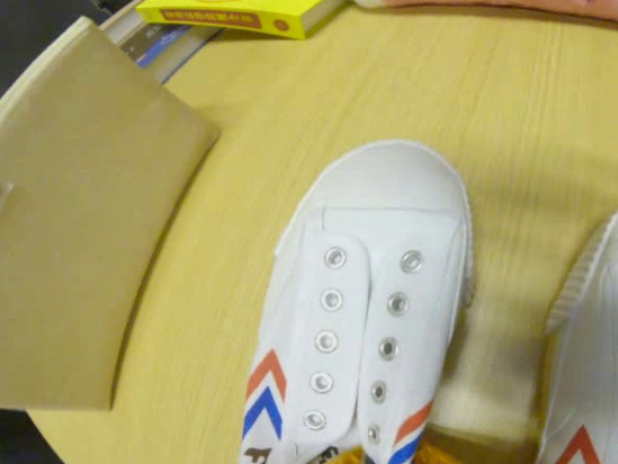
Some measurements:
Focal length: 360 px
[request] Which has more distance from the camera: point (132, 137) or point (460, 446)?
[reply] point (132, 137)
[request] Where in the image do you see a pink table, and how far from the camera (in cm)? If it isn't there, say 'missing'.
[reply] missing
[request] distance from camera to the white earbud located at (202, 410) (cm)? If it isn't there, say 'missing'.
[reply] missing
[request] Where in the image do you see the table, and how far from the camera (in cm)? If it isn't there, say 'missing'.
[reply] (544, 126), 17.9 cm
